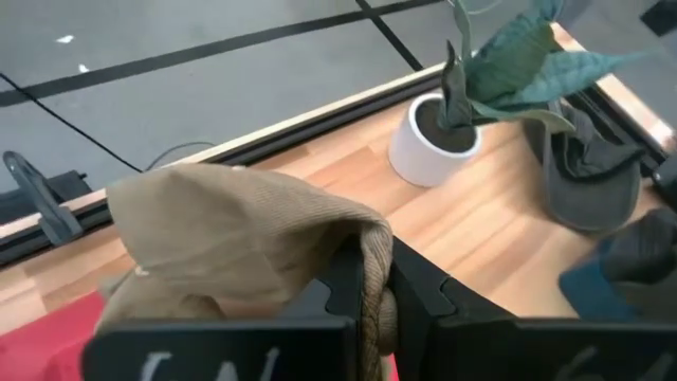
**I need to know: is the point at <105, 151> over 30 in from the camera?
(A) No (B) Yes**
(B) Yes

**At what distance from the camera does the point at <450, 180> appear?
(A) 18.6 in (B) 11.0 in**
(A) 18.6 in

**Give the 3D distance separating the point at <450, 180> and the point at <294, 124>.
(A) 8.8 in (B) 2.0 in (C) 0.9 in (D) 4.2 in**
(A) 8.8 in

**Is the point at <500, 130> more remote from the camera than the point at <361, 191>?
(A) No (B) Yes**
(B) Yes

